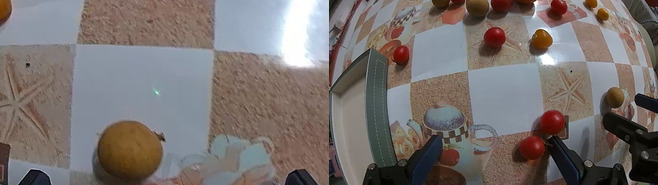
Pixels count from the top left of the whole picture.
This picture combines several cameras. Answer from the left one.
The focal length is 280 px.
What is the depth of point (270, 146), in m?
0.122
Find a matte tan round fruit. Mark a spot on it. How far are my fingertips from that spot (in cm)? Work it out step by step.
Where the fingertips would meet: at (169, 170), depth ≈ 12.9 cm
Matte tan round fruit: at (130, 153), depth ≈ 10.5 cm
Forward = object depth - fingertip depth = 10.5 - 12.9 = -2.4 cm
Right of the fingertips ≈ -1.5 cm
Down from the fingertips ≈ -1.3 cm
Total distance = sqrt(forward^2 + right^2 + down^2) = sqrt((-2.4)^2 + (-1.5)^2 + (-1.3)^2) = 3.1 cm
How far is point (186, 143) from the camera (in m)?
0.125
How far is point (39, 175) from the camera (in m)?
0.102
